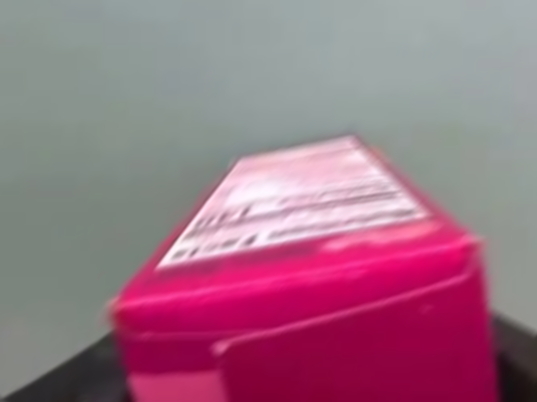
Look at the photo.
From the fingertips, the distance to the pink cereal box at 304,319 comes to 5.3 centimeters.
